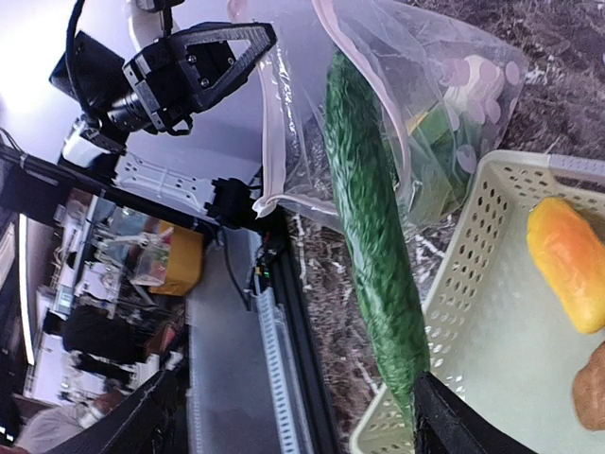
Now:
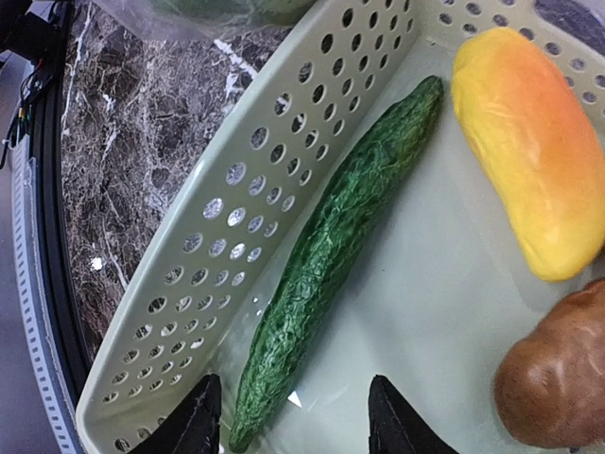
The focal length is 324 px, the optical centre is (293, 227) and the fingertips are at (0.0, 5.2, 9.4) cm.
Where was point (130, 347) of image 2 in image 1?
[388, 397]
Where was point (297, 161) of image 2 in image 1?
[461, 301]
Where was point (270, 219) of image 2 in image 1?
[453, 331]
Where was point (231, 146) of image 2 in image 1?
[433, 300]
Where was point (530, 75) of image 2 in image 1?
[563, 219]
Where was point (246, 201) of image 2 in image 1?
[440, 325]
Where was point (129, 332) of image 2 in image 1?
[387, 391]
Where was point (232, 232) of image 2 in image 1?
[434, 339]
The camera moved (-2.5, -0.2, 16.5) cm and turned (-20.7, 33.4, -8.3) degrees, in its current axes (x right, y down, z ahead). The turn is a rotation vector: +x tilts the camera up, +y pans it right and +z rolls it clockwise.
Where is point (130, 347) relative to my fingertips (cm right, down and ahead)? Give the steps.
Match in image 1: (388, 397)
Lens distortion: too large to triangulate
Estimated depth ~ 11.5 cm
Right of the camera ~ -6.7 cm
Down from the camera ~ 4.9 cm
From the fingertips = (right, down, depth) - fingertips = (-6.7, 4.9, 11.5) - (0.0, 5.2, 9.4) = (-6.7, -0.3, 2.1) cm
Between the fingers? no
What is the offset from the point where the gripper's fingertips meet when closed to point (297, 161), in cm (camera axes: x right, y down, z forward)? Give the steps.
Match in image 1: (461, 301)
Lens distortion: too large to triangulate
Estimated depth ~ 14.1 cm
Right of the camera = (x - centre x) * depth / focal length = (297 - 293) * 14.1 / 324 = 0.2 cm
Down from the camera = (y - centre y) * depth / focal length = (161 - 227) * 14.1 / 324 = -2.9 cm
From the fingertips = (right, down, depth) - fingertips = (0.2, -2.9, 14.1) - (0.0, 5.2, 9.4) = (0.2, -8.1, 4.7) cm
Between the fingers? no
